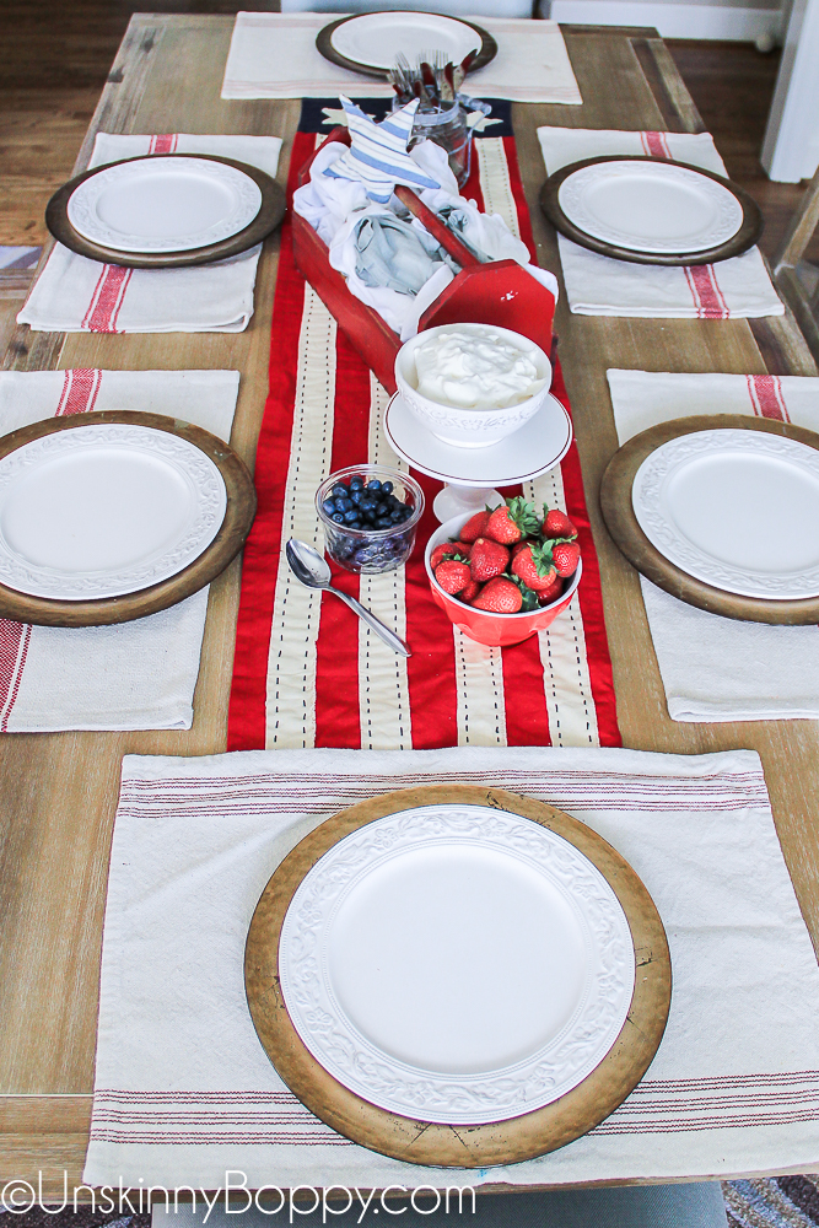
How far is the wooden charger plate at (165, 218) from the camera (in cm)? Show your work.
Edges: (45, 212), (284, 212)
True span ≈ 30.8 cm
Span in pixels = 284 − 45 = 239 px
Focal length ≈ 940 px
Depth = focal length × true span ÷ span in pixels = 940 × 30.8 ÷ 239 = 121.1 cm
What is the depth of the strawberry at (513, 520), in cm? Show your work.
Edges: (487, 521), (542, 521)
True span ≈ 4.5 cm
Span in pixels = 542 − 487 = 55 px
Depth = focal length × true span ÷ span in pixels = 940 × 4.5 ÷ 55 = 76.9 cm
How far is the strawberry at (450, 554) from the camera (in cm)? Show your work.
Edges: (430, 558), (469, 552)
True span ≈ 3.3 cm
Span in pixels = √((469 − 430)² + (558 − 552)²) = 39 px
Depth = focal length × true span ÷ span in pixels = 940 × 3.3 ÷ 39 = 79.5 cm
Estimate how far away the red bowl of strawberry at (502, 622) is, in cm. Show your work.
Edges: (425, 549), (568, 606)
True span ≈ 12.6 cm
Span in pixels = √((568 − 425)² + (606 − 549)²) = 154 px
Depth = focal length × true span ÷ span in pixels = 940 × 12.6 ÷ 154 = 76.9 cm
